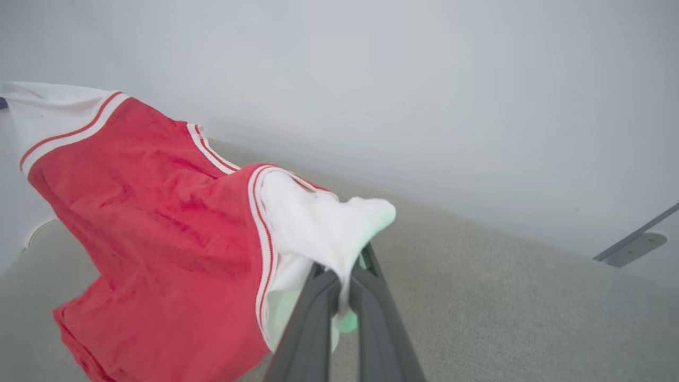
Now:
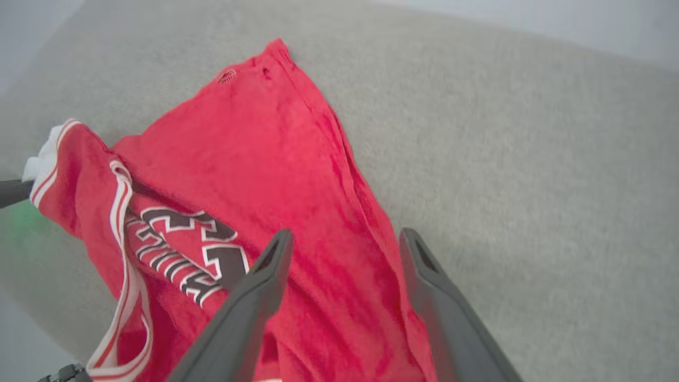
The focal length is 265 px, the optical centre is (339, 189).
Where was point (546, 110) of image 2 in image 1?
[466, 298]
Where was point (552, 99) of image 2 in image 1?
[471, 288]
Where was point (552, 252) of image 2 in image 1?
out of view
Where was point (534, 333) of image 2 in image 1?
out of view
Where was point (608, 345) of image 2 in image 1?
out of view
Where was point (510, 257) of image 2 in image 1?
out of view
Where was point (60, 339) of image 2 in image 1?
out of view
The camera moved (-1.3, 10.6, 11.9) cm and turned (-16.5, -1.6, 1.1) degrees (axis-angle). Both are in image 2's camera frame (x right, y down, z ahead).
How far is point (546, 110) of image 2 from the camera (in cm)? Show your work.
Match in image 1: (466, 298)
Lens distortion: small
Corrected for the turn = (466, 298) rotated by (16.5, 1.6, -1.1) degrees = (467, 215)
Shift in y = 215 - 110 = 105 px
Pixels from centre = 215 - 189 = 26 px
Depth = (focal length × move down - pixels from centre × move ahead) / shift = (265 × 10.6 - 26 × 11.9) / 105 = (2809 - 309.4) / 105 = 2499.6 / 105 = 23.8 cm
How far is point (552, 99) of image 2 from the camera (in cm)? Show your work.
Match in image 1: (471, 288)
Lens distortion: small
Corrected for the turn = (471, 288) rotated by (16.5, 1.6, -1.1) degrees = (473, 206)
Shift in y = 206 - 99 = 107 px
Pixels from centre = 206 - 189 = 17 px
Depth = (focal length × move down - pixels from centre × move ahead) / shift = (265 × 10.6 - 17 × 11.9) / 107 = (2809 - 202.3) / 107 = 2606.7 / 107 = 24.4 cm
